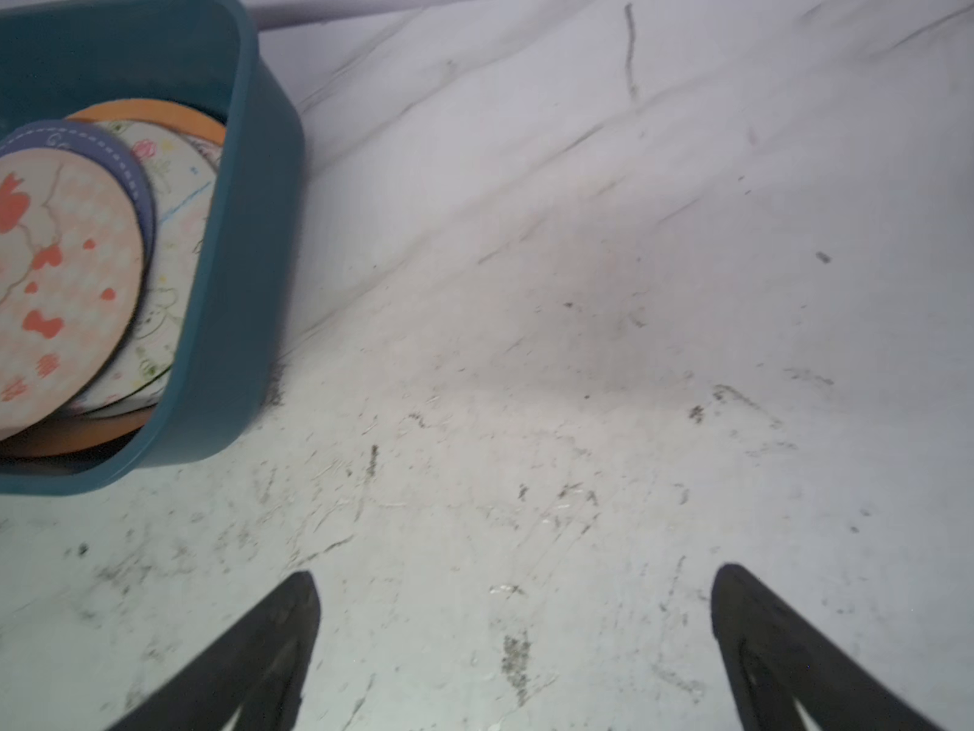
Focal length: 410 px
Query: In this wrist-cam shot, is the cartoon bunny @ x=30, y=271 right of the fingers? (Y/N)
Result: N.
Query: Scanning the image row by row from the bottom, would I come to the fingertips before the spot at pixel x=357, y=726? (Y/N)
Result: N.
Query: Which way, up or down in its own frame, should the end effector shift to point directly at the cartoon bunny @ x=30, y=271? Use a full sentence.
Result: To aim directly at the cartoon bunny @ x=30, y=271, the end effector must shift, in its own frame, up.
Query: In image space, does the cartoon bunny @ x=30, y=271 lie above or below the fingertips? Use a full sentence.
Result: In the picture, the cartoon bunny @ x=30, y=271 is above the fingertips.
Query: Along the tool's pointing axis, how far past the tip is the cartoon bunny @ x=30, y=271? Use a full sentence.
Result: The approach-axis offset between the TCP and the cartoon bunny @ x=30, y=271 is 169 mm.
